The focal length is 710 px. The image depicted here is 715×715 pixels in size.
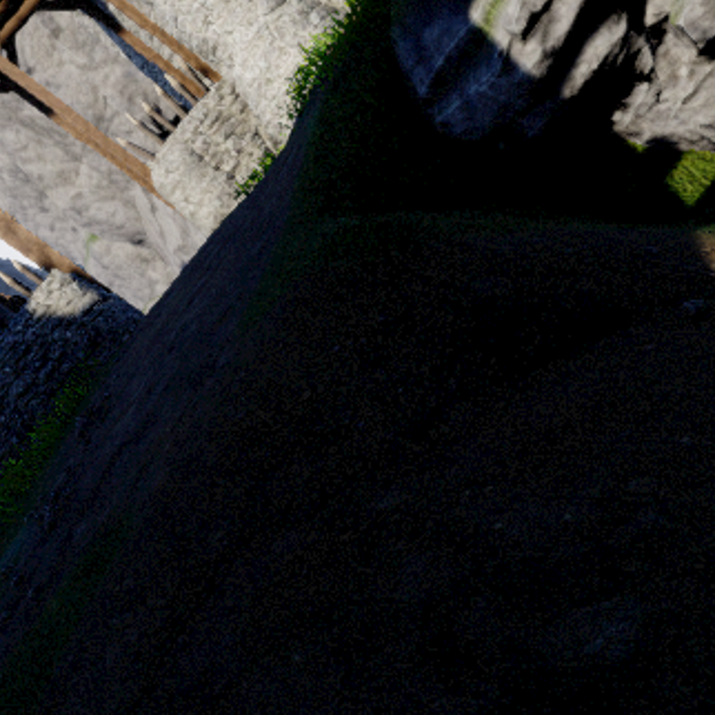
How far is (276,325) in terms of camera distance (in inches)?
267

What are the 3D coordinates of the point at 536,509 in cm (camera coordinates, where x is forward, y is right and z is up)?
(367, 88, -73)

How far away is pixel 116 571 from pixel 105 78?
48557 mm

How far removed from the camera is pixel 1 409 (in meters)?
20.4

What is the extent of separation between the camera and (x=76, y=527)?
8091 millimetres

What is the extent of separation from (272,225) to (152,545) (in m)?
5.69

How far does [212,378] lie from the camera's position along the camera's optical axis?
737 cm

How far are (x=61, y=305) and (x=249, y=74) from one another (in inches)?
346

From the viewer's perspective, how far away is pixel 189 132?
2160cm

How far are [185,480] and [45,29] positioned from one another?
4894cm

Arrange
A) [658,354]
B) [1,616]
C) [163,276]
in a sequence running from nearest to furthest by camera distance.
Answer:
[658,354], [1,616], [163,276]

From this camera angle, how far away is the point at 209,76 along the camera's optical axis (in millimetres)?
22091

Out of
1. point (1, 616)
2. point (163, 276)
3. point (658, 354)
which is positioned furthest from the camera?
point (163, 276)

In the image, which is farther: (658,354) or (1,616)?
(1,616)

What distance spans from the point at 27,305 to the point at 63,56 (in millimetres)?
33305

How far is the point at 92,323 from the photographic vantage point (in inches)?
824

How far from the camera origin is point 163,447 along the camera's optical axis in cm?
719

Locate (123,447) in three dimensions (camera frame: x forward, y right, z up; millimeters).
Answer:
(8841, -2921, -1073)

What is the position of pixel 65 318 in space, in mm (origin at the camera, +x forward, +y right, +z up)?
(20793, -8729, 1230)

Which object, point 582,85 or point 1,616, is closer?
point 582,85

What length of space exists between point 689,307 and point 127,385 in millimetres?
9745

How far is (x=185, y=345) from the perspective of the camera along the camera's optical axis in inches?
391
